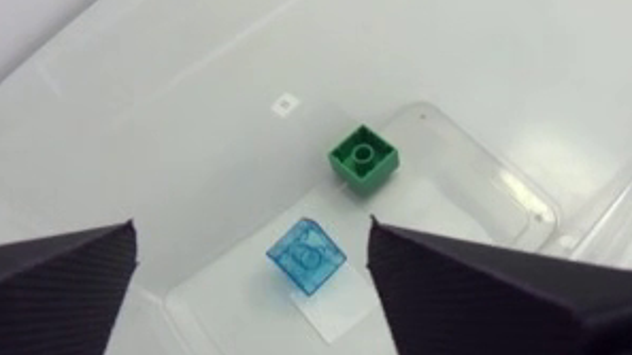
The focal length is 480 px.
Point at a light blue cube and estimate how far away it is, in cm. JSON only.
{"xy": [305, 254], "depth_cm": 27.1}
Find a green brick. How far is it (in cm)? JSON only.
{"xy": [362, 158], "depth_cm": 29.6}
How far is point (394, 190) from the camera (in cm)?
29.5
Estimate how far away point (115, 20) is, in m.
0.180
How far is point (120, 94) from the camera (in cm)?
19.8
